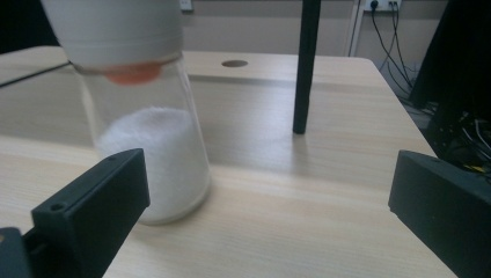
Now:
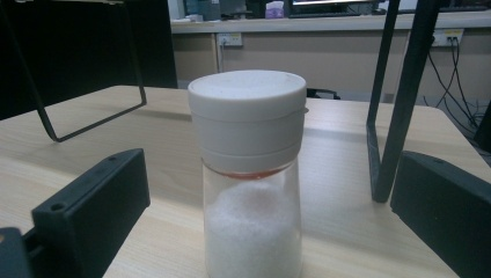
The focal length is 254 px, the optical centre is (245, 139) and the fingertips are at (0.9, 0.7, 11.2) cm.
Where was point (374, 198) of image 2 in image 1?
[294, 130]
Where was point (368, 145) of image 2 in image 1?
[296, 88]
